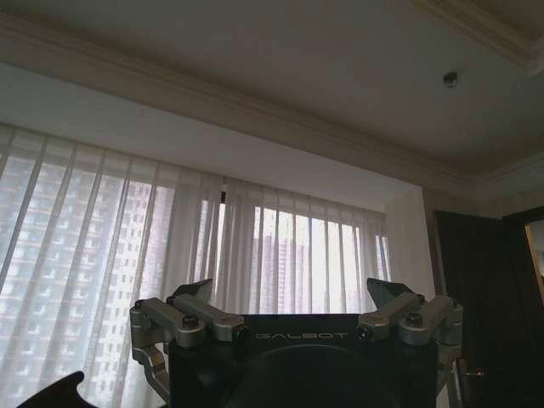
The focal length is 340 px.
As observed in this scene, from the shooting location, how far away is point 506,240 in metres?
2.50

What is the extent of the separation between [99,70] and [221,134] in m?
0.71

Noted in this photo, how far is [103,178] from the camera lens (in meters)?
2.39

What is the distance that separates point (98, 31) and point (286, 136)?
3.728 feet

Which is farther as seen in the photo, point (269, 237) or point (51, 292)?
point (269, 237)

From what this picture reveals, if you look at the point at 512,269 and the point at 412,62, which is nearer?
the point at 412,62

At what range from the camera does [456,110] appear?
6.802 feet

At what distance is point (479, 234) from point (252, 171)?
5.699ft

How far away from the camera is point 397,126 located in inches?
89.63

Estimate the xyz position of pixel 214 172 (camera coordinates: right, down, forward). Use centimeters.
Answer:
(-49.3, -28.7, 281.1)

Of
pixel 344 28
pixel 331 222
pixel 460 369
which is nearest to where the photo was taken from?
pixel 344 28

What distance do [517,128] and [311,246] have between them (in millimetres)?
1754

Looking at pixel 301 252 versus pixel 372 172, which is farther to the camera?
pixel 301 252

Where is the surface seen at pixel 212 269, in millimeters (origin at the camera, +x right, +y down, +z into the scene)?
(-464, 480, 2571)

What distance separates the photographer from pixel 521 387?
6.999 ft

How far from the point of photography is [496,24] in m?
1.53

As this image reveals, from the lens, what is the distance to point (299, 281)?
9.455ft

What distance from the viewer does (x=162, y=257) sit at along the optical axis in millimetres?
2416

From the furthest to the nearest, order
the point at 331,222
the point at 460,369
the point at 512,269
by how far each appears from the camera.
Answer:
the point at 331,222
the point at 512,269
the point at 460,369

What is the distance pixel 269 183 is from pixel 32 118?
5.377 ft

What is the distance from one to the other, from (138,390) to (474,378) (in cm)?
210.5

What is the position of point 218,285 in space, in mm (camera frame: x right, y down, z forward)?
(-411, 576, 2481)

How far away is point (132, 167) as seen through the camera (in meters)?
2.50
